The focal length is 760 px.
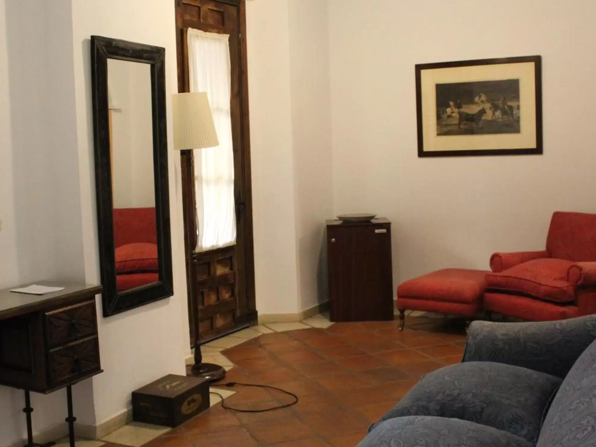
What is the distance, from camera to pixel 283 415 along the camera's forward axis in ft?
14.2

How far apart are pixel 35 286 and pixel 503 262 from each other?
3.82m

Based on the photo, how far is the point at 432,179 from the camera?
6.90 metres

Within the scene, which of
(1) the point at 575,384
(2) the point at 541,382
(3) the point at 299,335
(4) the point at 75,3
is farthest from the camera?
(3) the point at 299,335

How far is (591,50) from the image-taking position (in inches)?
252

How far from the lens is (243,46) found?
6423 millimetres

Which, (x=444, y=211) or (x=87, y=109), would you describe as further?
(x=444, y=211)

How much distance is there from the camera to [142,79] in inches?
170

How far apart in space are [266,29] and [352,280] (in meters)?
2.27

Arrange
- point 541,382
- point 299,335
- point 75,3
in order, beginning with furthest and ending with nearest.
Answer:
point 299,335 > point 75,3 > point 541,382

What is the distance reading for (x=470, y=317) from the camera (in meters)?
6.35

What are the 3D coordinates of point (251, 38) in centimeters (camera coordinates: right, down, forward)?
(-40, -158, 645)

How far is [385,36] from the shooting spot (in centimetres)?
694

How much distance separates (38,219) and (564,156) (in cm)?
450

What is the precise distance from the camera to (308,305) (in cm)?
679

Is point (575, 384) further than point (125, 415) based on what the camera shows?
No

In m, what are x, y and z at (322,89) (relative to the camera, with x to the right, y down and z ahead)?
(0.22, -1.24, 6.97)

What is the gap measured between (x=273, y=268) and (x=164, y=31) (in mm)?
2656

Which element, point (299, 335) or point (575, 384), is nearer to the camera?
point (575, 384)

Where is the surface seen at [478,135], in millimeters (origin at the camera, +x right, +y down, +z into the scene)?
(1586, -771, 6733)

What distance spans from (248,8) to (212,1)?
1.44 feet

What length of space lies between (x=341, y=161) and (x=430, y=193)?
2.90 feet

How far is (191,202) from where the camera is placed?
5751mm
